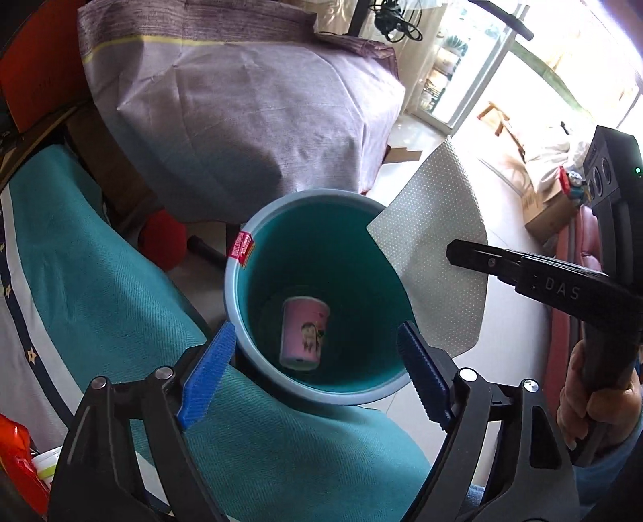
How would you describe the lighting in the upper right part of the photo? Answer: Very bright and overexposed
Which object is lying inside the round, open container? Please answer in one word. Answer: Cup
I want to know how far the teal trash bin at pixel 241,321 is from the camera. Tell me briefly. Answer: About 20.3 centimetres from the camera.
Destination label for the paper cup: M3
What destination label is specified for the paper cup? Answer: M3
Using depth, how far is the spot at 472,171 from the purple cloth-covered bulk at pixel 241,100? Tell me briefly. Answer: Around 140.2 centimetres.
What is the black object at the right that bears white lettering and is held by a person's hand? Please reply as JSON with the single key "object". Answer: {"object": "hand-held gripper"}
